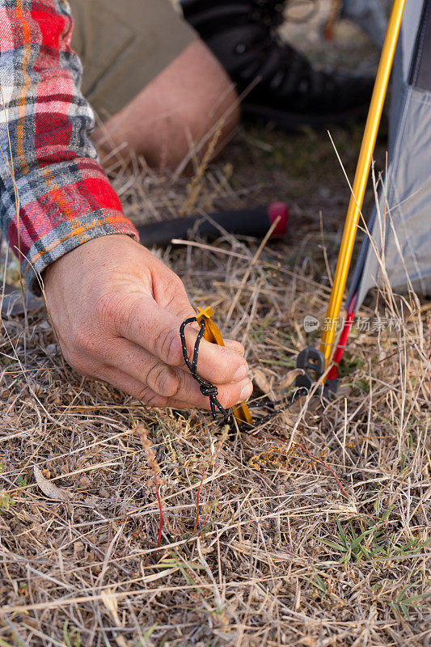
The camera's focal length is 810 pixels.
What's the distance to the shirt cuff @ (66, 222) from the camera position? Its depth is about 21.2 inches.
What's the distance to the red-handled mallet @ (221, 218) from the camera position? Its depth is about 30.6 inches.
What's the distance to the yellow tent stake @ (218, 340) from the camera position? Its depth is about 19.7 inches.
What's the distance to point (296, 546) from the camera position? Its depth is about 19.5 inches.
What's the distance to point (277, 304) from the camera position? Its depth is about 27.4 inches.
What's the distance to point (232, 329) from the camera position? Its depth is about 25.5 inches.
